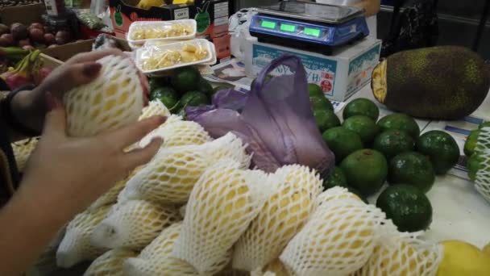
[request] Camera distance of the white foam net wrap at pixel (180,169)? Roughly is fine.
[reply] 73 cm.
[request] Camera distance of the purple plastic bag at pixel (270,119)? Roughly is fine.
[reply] 83 cm.
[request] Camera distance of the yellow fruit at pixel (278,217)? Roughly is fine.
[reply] 68 cm.
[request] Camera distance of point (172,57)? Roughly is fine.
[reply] 124 cm.
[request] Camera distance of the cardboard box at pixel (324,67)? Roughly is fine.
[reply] 128 cm.
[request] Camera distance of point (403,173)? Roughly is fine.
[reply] 87 cm.
